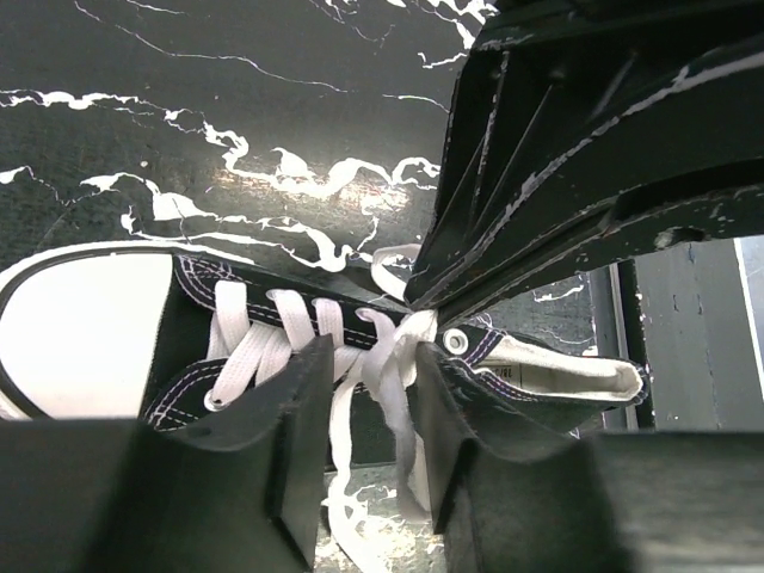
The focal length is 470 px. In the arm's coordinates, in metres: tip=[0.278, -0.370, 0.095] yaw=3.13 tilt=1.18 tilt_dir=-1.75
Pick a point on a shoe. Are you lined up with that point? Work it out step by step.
Shoe: pixel (158, 333)
Going straight down, the gripper lands at: (377, 351)
Error right in the image ≈ -0.066 m
Error up in the image ≈ 0.005 m
Image right, in the arm's axes = (cos(yaw), sin(yaw)) = (cos(3.13), sin(3.13)) = (-1.000, 0.012)
Image up, in the arm's axes = (-sin(yaw), cos(yaw)) = (-0.012, -1.000)
Move = error right × image right + error up × image up = -0.066 × (-1.000, 0.012) + 0.005 × (-0.012, -1.000) = (0.066, -0.006) m
Goal = tip + move = (0.278, -0.370) + (0.066, -0.006) = (0.344, -0.376) m
Distance to move = √(0.066² + (-0.006)²) = 0.066 m
Lined up (within 0.02 m)? 0.066 ≥ 0.02, so no
